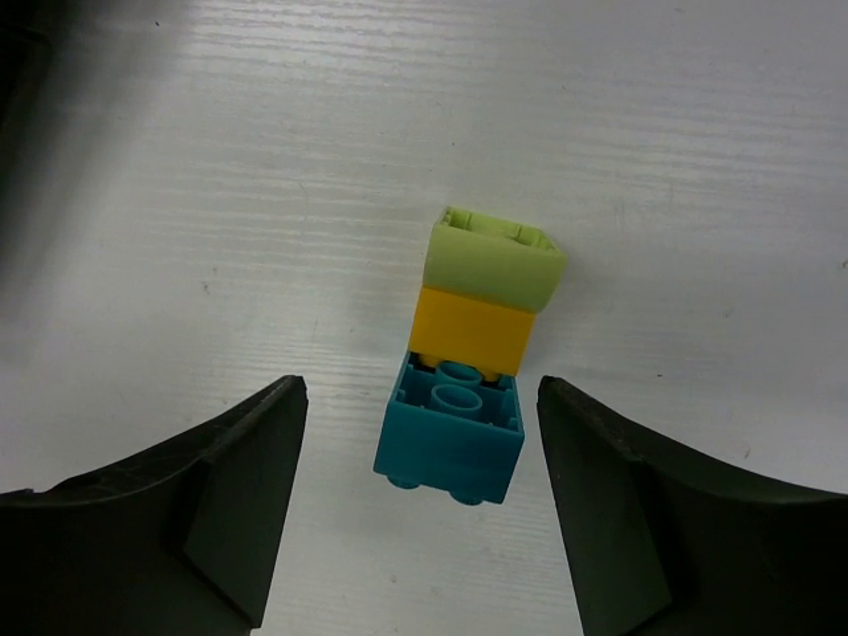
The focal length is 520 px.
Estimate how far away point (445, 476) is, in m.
0.121
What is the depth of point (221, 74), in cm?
16.0
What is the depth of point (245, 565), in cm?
10.2
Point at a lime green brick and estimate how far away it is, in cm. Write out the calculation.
Location: (490, 259)
Opposite edges: (430, 244), (560, 276)
Size in pixels = √((560 - 430)² + (276 - 244)²) = 134 px
True size ≈ 3.2 cm
Depth = focal length × true size / size in pixels = 520 × 3.2 / 134 = 12.4 cm
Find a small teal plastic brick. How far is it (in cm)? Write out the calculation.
Location: (452, 436)
Opposite edges: (386, 415), (520, 447)
Size in pixels = √((520 - 386)² + (447 - 415)²) = 138 px
True size ≈ 3.1 cm
Depth = focal length × true size / size in pixels = 520 × 3.1 / 138 = 11.7 cm
